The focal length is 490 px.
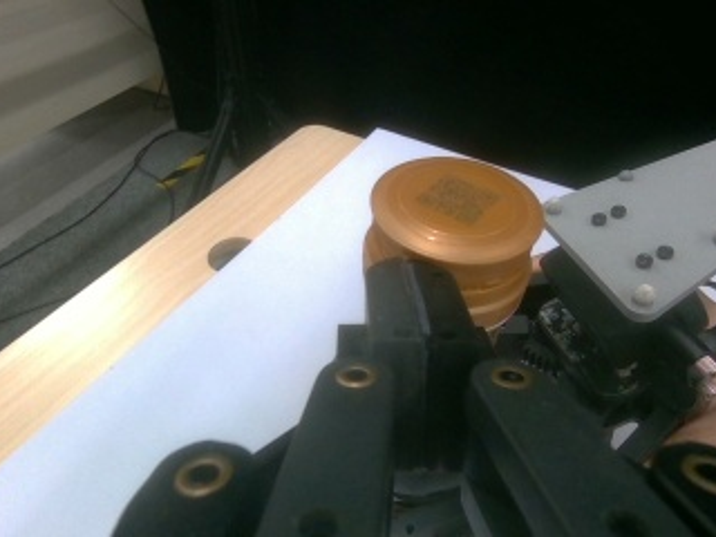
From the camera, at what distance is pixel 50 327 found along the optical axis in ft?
1.317

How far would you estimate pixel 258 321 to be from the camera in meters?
0.386

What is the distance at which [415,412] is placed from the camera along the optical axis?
80mm

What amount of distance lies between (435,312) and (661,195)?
10.8 centimetres

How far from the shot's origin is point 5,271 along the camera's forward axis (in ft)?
4.420

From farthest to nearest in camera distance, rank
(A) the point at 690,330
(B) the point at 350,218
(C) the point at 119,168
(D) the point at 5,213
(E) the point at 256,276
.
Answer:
(C) the point at 119,168 → (D) the point at 5,213 → (B) the point at 350,218 → (E) the point at 256,276 → (A) the point at 690,330

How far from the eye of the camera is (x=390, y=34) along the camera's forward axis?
1000mm

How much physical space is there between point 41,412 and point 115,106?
1960 mm

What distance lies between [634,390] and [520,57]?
839 mm

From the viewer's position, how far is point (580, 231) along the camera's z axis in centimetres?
15.2

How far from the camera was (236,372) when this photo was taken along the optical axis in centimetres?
35.3

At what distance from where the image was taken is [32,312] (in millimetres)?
1259

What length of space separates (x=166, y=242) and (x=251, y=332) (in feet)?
0.533

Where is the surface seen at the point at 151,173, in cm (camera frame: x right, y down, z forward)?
(-71.6, -33.0, 167.9)

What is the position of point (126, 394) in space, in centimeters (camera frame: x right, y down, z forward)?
(-16.1, 8.8, 33.7)

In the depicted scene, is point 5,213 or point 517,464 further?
point 5,213

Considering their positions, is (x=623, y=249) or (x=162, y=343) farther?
(x=162, y=343)

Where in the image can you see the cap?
(455, 220)
